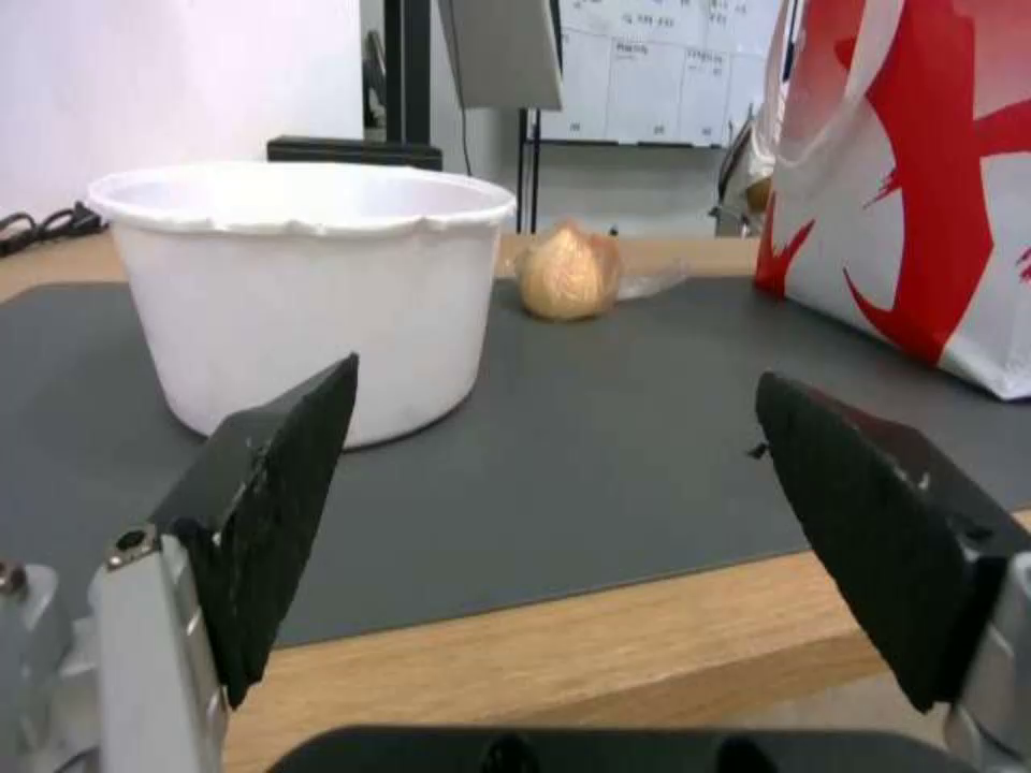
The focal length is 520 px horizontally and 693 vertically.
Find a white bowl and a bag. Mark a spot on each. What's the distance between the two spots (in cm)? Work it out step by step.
White bowl: pixel (270, 270), depth ≈ 22.0 cm
Bag: pixel (897, 232), depth ≈ 41.1 cm
Offset in the image plane ≈ 41.2 cm
Depth offset = 41.1 - 22.0 = 19.1 cm
Distance = √(offset in the image plane² + depth offset²) = √(41.2² + 19.1²) = 45.4 cm
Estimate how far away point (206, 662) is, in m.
0.08
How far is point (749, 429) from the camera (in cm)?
31.7
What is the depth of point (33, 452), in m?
0.25
